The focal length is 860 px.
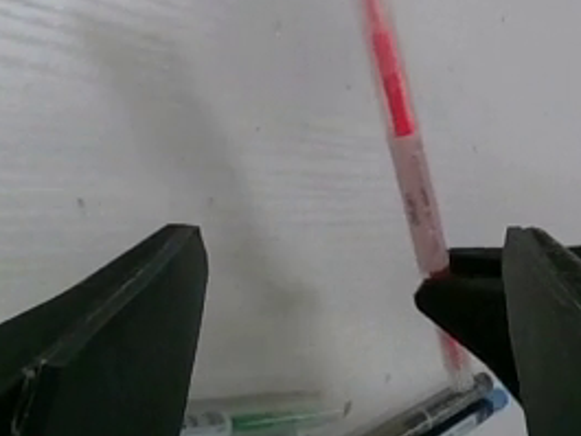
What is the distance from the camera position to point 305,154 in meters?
0.29

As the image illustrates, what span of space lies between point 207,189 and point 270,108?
0.120 ft

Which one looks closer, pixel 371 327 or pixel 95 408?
pixel 95 408

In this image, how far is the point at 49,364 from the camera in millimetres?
90

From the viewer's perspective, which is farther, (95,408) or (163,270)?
(163,270)

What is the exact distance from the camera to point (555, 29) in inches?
16.37

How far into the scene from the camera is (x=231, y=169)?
0.877 feet

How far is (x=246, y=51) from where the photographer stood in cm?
26.9

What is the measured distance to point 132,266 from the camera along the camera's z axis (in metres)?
0.12

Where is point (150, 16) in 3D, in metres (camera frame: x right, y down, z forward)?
(-0.039, -0.057, 0.243)

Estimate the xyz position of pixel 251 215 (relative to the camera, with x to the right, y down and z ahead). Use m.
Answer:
(-0.012, -0.001, 0.274)

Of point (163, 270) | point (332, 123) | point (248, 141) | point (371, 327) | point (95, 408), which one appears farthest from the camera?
point (371, 327)

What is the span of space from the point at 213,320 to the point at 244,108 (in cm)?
6.6

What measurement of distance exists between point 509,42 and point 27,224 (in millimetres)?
246

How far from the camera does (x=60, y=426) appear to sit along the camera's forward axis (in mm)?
88

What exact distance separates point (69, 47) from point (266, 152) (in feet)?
0.25

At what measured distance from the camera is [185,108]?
253 mm

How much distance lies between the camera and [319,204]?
29.7 centimetres

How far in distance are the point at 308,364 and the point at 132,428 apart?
18.7cm

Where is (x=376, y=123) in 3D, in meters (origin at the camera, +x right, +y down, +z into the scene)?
(0.032, -0.035, 0.317)

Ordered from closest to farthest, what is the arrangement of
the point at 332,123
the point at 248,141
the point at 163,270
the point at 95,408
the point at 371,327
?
the point at 95,408
the point at 163,270
the point at 248,141
the point at 332,123
the point at 371,327

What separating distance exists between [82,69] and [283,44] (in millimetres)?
76
